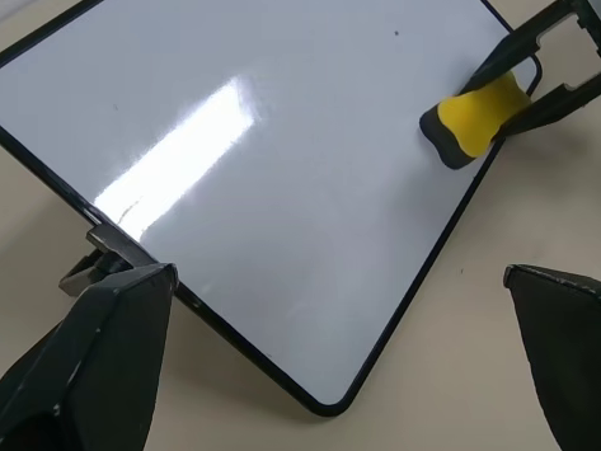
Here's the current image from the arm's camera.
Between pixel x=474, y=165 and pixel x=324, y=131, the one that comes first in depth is pixel x=324, y=131.
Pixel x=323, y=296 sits 0.220 meters from the camera.
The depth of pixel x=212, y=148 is 0.210 meters.
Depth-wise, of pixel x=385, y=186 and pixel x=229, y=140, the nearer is pixel x=229, y=140.
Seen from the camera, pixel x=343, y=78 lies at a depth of 0.252 meters.
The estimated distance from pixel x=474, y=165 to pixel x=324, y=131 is 0.096 meters.
